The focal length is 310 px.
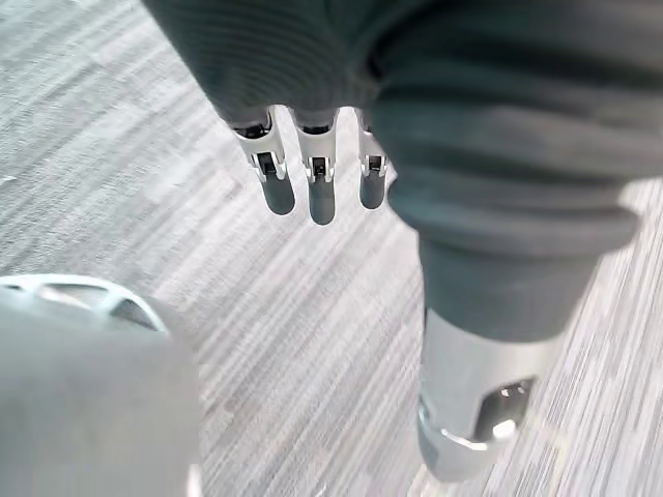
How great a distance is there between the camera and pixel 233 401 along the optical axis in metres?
0.500

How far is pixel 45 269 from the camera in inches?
16.63

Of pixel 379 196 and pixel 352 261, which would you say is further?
pixel 352 261

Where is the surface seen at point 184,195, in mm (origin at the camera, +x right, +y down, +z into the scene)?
(-254, -99, 503)

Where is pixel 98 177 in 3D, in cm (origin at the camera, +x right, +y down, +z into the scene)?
(-35.8, -11.6, 45.8)

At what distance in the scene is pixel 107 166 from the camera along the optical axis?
0.464 metres

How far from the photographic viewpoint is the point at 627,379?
3.316 feet

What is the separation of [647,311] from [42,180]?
1.692m

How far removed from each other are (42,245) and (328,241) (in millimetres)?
424

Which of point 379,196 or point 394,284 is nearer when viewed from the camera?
point 379,196

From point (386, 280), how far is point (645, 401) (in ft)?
3.700

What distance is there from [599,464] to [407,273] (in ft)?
2.873

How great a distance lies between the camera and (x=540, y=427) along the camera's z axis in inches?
31.61

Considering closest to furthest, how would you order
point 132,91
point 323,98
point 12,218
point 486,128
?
point 486,128
point 323,98
point 12,218
point 132,91

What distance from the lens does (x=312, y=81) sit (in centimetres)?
6.0

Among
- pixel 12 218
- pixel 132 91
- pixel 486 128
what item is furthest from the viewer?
pixel 132 91

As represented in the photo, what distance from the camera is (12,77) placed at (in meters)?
0.423

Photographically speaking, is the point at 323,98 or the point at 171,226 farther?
the point at 171,226

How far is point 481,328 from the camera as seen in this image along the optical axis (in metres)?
0.053

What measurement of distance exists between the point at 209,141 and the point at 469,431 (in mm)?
573

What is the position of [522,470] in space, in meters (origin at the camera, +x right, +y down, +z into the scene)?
(0.443, 0.526, 0.760)

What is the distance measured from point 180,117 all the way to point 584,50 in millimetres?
594

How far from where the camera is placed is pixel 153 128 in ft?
1.618
